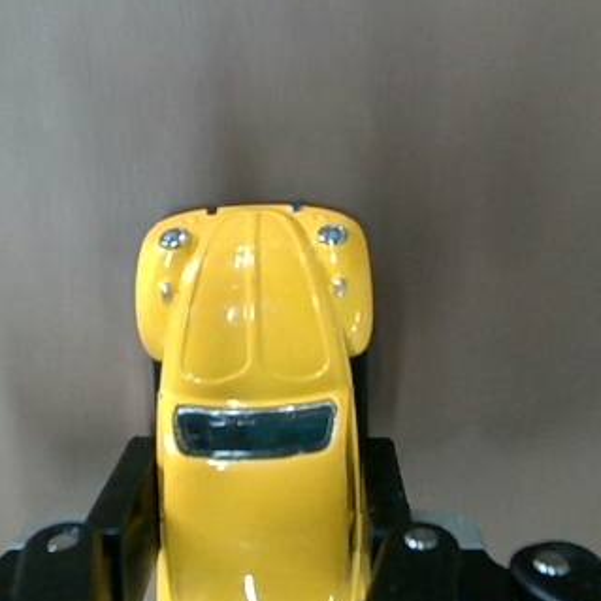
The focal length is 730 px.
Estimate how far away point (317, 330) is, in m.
0.135
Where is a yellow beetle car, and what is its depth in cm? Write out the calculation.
Pixel: (251, 291)
Edge pixels: (157, 424), (357, 424)
Apparent size = 357 - 157 = 200 px
Real size ≈ 3.6 cm
Distance from the camera = focal length · real size / apparent size = 730 · 3.6 / 200 = 13.1 cm
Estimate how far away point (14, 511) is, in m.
0.163
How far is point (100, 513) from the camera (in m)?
0.128
